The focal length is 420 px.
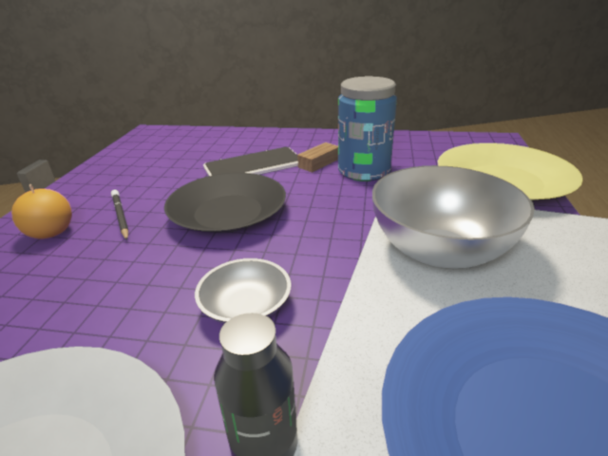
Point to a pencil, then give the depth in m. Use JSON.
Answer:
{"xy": [120, 214], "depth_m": 0.534}

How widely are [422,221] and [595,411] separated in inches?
10.03

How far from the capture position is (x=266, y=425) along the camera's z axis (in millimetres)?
235

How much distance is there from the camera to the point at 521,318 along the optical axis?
346 mm

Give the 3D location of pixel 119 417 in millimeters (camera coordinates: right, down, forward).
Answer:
(-129, 133, 291)

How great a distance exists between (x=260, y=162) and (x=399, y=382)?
443 millimetres

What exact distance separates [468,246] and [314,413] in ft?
0.634

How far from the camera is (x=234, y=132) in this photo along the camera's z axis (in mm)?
808

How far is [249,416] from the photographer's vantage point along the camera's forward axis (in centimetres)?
22.9

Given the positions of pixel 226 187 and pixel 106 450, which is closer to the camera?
pixel 106 450

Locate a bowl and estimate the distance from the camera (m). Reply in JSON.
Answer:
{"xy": [450, 215], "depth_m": 0.494}

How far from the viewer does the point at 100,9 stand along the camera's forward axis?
212.3 cm

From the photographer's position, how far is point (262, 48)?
7.909 ft

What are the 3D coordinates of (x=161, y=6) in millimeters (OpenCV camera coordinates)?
(-750, -1163, 2181)

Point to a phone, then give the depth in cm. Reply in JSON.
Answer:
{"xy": [255, 162], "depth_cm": 65.9}

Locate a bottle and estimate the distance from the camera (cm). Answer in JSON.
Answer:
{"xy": [256, 389], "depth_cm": 22.3}

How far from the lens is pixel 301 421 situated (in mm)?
292

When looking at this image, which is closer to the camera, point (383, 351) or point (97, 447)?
point (97, 447)

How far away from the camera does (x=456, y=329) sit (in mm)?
339

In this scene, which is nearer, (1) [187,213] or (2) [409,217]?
(2) [409,217]

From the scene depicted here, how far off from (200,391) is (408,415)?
153 mm
